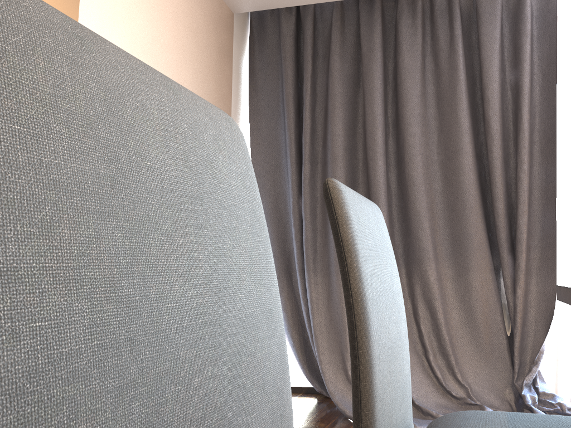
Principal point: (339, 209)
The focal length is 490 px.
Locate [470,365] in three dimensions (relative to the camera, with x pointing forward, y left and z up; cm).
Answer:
(291, -77, -93)

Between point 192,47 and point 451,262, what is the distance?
1961 mm

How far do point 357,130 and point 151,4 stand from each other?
145 centimetres

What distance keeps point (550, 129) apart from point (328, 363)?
6.38ft

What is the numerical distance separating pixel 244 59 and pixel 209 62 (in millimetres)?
553

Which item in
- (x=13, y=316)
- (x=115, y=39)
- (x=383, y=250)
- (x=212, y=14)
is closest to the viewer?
(x=13, y=316)

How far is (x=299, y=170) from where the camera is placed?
10.7 ft

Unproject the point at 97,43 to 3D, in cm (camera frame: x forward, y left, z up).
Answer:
(33, 16, 11)

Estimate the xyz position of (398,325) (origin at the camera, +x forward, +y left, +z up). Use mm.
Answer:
(1021, -122, -242)

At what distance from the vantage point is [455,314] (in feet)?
9.80

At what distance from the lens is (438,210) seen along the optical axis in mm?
3094

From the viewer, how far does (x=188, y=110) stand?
417 mm

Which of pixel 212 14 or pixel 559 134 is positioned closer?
pixel 212 14

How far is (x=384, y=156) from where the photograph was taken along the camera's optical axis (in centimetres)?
309

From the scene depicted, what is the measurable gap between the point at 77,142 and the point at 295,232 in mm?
2920

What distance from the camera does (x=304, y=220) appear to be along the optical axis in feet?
10.3

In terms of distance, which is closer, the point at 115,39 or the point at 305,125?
the point at 115,39

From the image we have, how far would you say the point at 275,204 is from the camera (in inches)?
132

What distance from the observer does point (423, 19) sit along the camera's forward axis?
324cm

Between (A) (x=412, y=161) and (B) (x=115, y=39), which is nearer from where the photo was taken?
(B) (x=115, y=39)

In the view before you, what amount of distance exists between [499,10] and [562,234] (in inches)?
57.3

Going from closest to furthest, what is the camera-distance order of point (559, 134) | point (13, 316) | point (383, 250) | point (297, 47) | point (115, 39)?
point (13, 316)
point (383, 250)
point (115, 39)
point (559, 134)
point (297, 47)

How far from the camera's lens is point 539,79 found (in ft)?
10.1
